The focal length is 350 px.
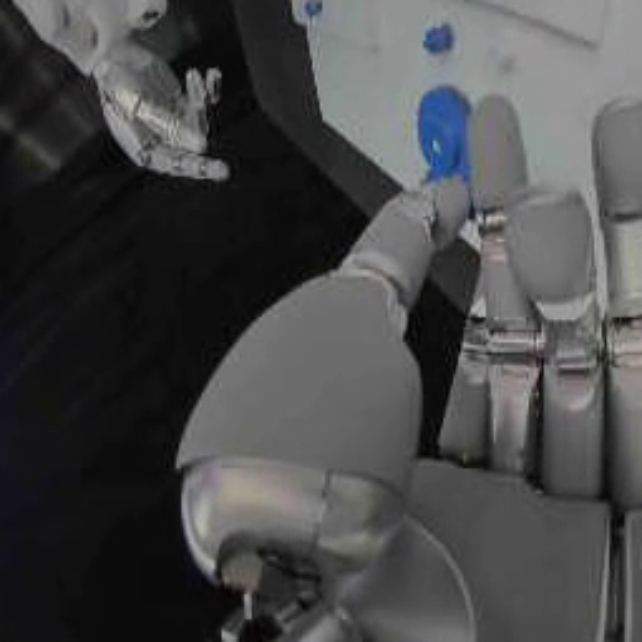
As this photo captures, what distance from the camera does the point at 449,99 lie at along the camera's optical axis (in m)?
0.204

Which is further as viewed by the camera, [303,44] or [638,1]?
[303,44]

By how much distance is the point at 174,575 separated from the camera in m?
0.643

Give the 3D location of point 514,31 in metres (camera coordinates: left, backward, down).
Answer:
(-0.100, -0.141, -0.130)

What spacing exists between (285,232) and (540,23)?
3.163 ft

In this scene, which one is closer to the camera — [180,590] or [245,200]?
[180,590]

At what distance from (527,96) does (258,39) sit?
0.537 m

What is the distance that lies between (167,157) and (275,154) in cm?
106.4

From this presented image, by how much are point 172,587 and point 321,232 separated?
816 mm

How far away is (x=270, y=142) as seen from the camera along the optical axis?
54.25 inches

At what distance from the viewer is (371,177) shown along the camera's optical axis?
1.361 ft

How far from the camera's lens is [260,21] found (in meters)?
0.494

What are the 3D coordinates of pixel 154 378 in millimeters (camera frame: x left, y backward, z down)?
(452, -906, 129)

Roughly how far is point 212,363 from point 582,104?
87.4 cm

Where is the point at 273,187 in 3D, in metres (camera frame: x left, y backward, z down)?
(0.180, -1.203, -0.369)

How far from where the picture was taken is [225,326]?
0.932 metres

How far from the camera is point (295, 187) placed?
46.11 inches

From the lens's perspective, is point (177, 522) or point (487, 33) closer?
point (487, 33)

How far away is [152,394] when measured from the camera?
0.883 meters

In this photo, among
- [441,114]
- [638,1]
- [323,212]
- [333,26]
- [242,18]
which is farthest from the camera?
[323,212]

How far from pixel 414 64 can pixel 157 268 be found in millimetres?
1093

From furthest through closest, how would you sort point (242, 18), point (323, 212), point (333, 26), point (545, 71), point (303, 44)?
point (323, 212)
point (242, 18)
point (303, 44)
point (333, 26)
point (545, 71)

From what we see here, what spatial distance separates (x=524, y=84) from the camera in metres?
0.155
